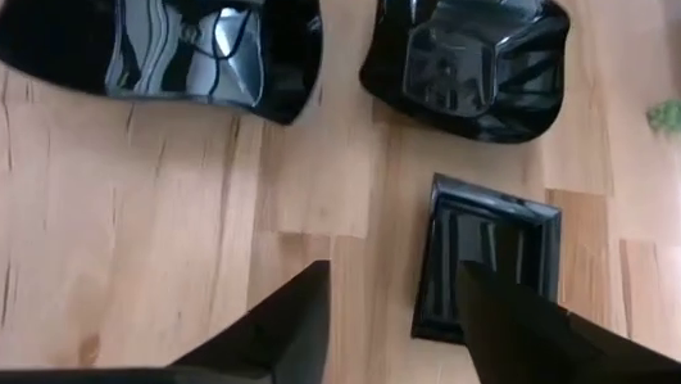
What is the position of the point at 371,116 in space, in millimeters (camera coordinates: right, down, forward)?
(13, -32, 178)

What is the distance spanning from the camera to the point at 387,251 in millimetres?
165

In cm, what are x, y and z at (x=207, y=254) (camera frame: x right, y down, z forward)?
(-4.7, 2.2, 14.7)

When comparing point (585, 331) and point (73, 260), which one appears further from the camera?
point (73, 260)

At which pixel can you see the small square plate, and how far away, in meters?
(481, 251), 0.169 meters

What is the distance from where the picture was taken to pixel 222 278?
0.15m

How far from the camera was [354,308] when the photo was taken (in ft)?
0.51

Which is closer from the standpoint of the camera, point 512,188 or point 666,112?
point 512,188

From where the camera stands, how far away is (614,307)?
0.619 feet

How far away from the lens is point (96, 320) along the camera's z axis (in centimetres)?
13.4

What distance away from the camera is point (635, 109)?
222mm

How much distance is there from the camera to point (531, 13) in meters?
0.18

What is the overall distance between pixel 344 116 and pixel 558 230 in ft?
0.35

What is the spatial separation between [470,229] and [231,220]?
0.311ft

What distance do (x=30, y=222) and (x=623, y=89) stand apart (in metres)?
0.28

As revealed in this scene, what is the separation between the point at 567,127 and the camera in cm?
20.6

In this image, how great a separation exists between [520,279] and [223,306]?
120mm

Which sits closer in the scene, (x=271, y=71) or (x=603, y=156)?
(x=271, y=71)
